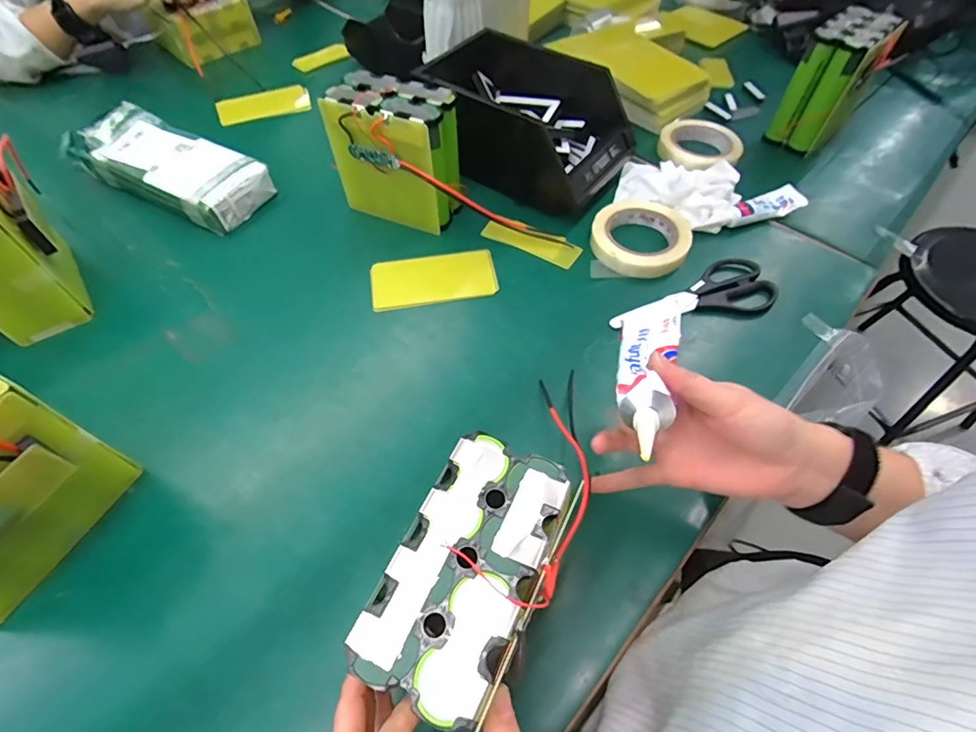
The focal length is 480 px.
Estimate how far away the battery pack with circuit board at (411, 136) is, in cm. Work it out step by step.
Edges: (389, 75), (389, 220)
Physical size ≈ 17.3 cm
Size in pixels = 220 − 75 = 145 px
Depth = focal length × physical size ÷ size in pixels = 480 × 17.3 ÷ 145 = 57.3 cm
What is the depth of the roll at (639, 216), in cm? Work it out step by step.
Edges: (589, 239), (692, 239)
Physical size ≈ 12.4 cm
Size in pixels = 692 − 589 = 103 px
Depth = focal length × physical size ÷ size in pixels = 480 × 12.4 ÷ 103 = 57.8 cm
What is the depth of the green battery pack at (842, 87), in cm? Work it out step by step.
Edges: (873, 10), (788, 148)
Physical size ≈ 22.6 cm
Size in pixels = √((873 − 788)² + (148 − 10)²) = 162 px
Depth = focal length × physical size ÷ size in pixels = 480 × 22.6 ÷ 162 = 67.0 cm
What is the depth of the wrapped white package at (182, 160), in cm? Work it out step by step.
Edges: (68, 132), (252, 215)
Physical size ≈ 26.8 cm
Size in pixels = √((252 − 68)² + (215 − 132)²) = 202 px
Depth = focal length × physical size ÷ size in pixels = 480 × 26.8 ÷ 202 = 63.7 cm
